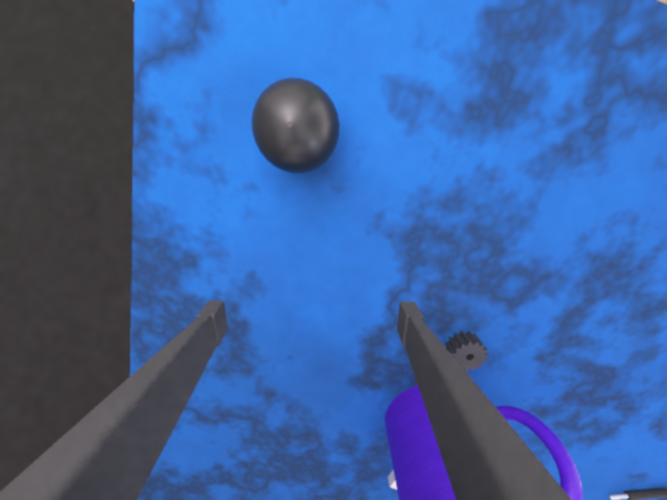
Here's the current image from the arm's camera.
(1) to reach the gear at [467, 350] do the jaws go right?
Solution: Yes
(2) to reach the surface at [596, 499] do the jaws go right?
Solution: Yes
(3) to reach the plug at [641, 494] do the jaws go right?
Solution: Yes
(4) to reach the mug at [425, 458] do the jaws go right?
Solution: Yes
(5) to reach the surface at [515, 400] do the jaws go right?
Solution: Yes
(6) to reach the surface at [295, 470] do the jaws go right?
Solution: No
